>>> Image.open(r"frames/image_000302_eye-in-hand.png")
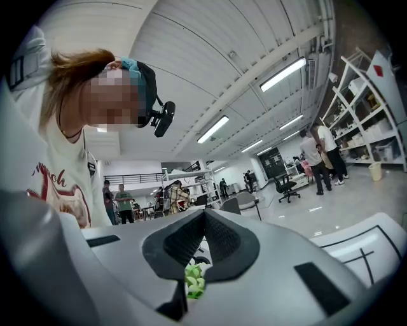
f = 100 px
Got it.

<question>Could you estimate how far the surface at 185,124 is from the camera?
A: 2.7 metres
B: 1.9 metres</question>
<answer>A</answer>
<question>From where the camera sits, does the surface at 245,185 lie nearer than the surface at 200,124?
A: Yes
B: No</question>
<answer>B</answer>
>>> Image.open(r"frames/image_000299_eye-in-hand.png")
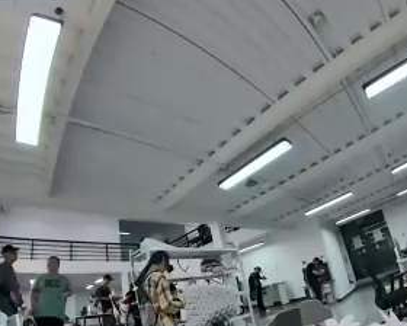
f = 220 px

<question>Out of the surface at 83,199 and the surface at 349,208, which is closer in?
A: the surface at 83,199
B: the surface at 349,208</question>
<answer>A</answer>
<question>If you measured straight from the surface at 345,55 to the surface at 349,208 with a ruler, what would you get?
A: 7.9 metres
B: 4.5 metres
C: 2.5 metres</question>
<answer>B</answer>
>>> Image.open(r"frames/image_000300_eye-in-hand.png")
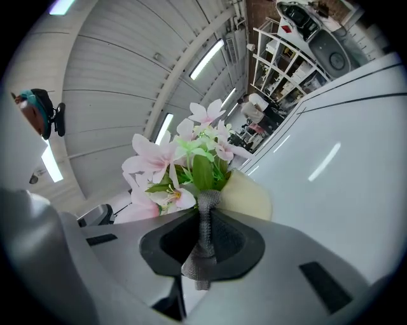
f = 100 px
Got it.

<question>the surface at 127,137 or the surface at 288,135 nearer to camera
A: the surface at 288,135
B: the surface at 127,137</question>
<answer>A</answer>
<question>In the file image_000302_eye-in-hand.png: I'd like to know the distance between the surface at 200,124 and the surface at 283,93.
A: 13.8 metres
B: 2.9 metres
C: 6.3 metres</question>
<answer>B</answer>
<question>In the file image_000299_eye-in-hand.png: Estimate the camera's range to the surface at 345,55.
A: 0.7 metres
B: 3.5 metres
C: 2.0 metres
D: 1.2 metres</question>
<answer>C</answer>
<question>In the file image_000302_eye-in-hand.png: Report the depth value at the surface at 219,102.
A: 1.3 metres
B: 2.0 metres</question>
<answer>B</answer>
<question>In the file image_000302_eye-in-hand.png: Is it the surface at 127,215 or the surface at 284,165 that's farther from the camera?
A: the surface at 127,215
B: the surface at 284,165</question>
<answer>B</answer>
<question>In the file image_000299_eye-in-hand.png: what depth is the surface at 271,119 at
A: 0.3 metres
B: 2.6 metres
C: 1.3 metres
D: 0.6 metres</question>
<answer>B</answer>
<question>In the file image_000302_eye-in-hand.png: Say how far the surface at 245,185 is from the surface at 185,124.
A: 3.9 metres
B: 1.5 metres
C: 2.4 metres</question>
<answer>A</answer>
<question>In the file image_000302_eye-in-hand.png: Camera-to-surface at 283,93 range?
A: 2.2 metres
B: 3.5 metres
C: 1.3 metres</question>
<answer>A</answer>
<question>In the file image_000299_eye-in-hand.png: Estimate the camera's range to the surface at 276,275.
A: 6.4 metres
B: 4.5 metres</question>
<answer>B</answer>
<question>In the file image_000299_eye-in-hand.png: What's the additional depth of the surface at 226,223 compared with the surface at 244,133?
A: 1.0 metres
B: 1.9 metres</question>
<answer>B</answer>
